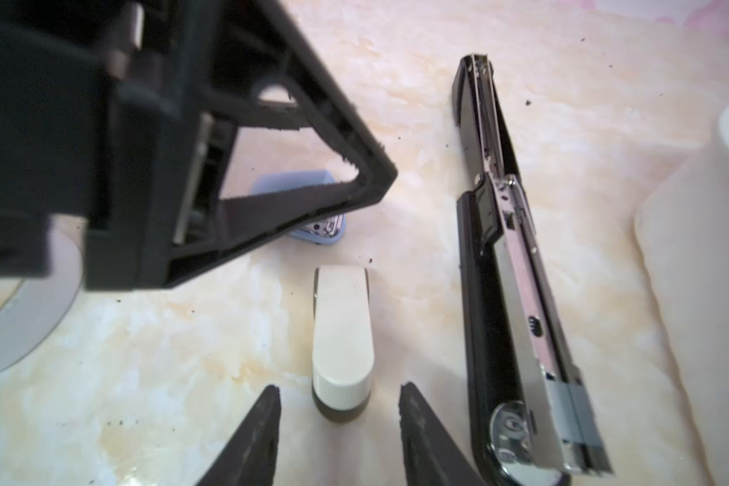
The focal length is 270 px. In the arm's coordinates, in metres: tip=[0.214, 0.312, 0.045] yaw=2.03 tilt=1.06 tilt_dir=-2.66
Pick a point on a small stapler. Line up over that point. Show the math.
Small stapler: pixel (536, 434)
Spot straight below the gripper: (335, 400)
Gap right in the image ≈ 0.073 m
Gap up in the image ≈ -0.010 m
Image right, in the arm's axes = (cos(yaw), sin(yaw)) = (cos(2.03), sin(2.03)) = (-0.443, 0.896)
Image up, in the arm's axes = (-sin(yaw), cos(yaw)) = (-0.896, -0.443)
Move = gap right × image right + gap up × image up = 0.073 × (-0.443, 0.896) + (-0.010) × (-0.896, -0.443) = (-0.023, 0.070) m
Goal = tip + move = (0.214, 0.312) + (-0.023, 0.070) = (0.191, 0.382) m
Distance to move = √((-0.023)² + 0.070²) = 0.074 m
Lined up before the move (within 0.02 m)? 0.074 ≥ 0.02, so no
